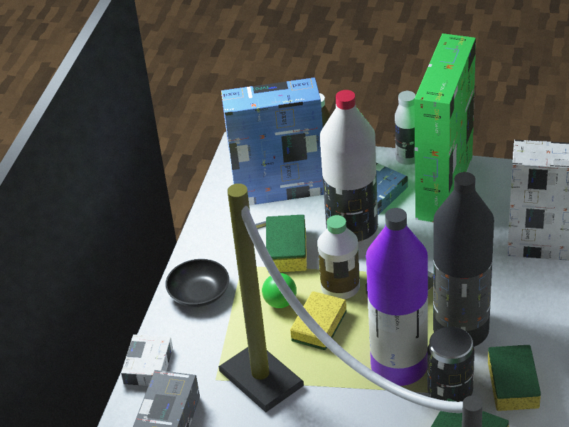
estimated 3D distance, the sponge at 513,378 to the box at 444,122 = 0.43 m
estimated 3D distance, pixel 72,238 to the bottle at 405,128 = 0.61 m
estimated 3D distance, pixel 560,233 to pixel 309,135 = 0.45 m
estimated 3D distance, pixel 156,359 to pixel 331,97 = 1.86 m
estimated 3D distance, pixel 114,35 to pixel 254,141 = 0.31 m
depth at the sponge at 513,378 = 1.96 m
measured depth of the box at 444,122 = 2.12 m
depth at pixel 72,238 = 2.19 m
